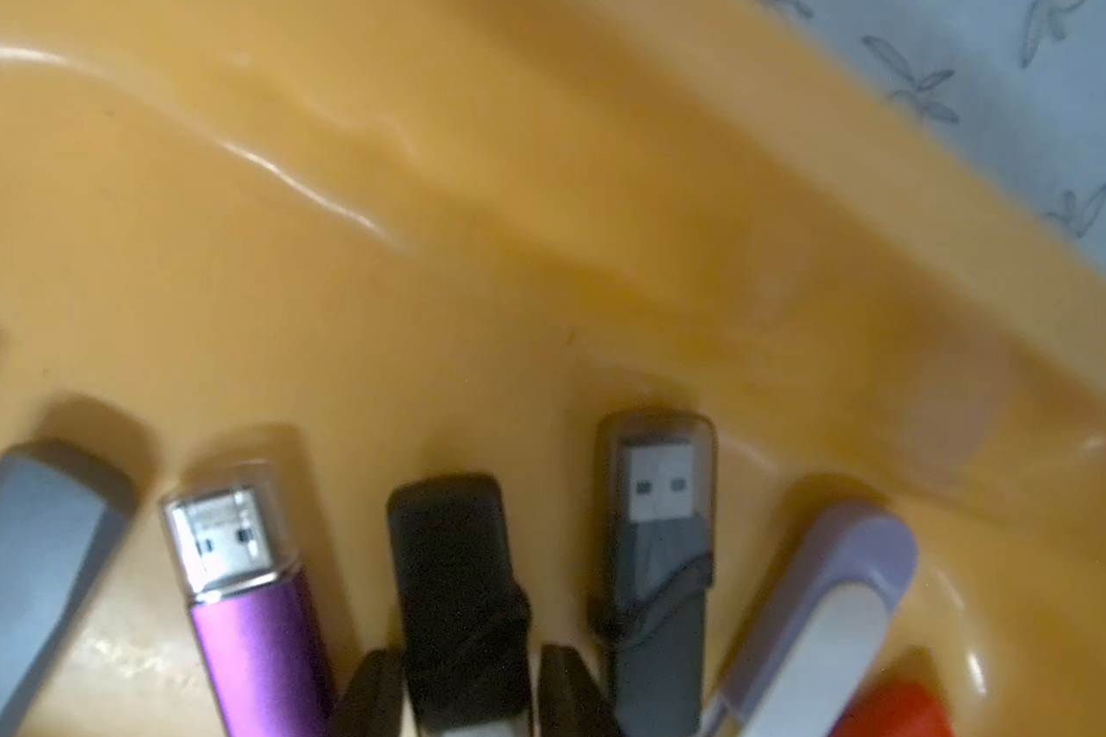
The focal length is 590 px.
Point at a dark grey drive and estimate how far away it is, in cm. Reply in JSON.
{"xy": [657, 592], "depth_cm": 9.6}
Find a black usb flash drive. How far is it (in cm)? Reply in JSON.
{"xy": [461, 609], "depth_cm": 9.2}
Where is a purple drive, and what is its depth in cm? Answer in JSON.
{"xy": [257, 657], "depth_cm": 9.0}
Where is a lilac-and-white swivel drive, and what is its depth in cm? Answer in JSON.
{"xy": [809, 666], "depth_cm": 10.0}
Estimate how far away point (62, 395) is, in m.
0.088
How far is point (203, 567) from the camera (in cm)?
8.8
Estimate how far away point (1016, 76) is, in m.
0.104
